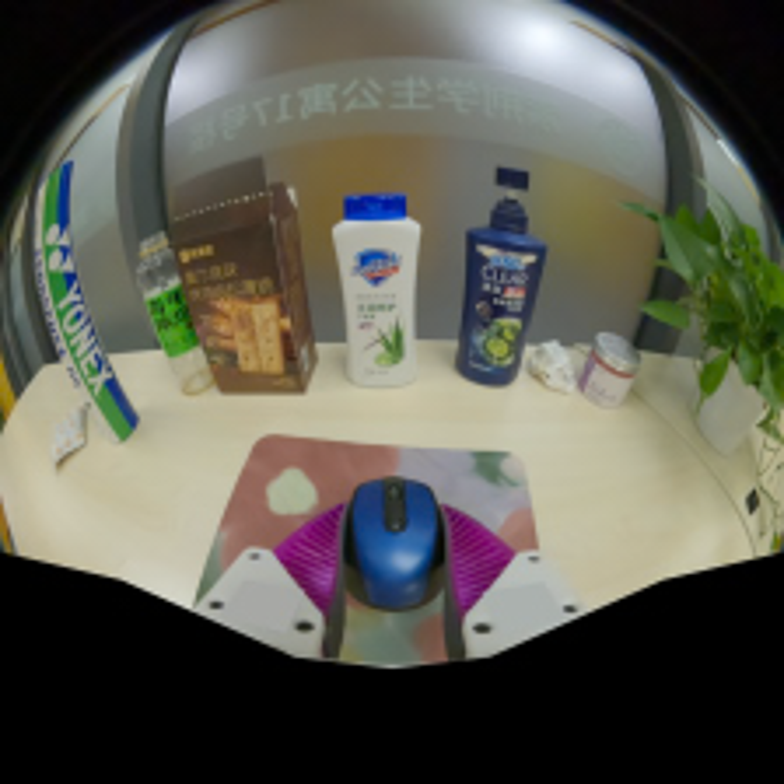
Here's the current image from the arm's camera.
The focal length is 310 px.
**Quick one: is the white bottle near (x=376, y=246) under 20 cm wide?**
yes

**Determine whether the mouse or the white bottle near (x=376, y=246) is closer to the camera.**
Between the mouse and the white bottle near (x=376, y=246), the one closer to the camera is the mouse.

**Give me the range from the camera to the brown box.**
The photo places the brown box at a depth of 22.7 cm.

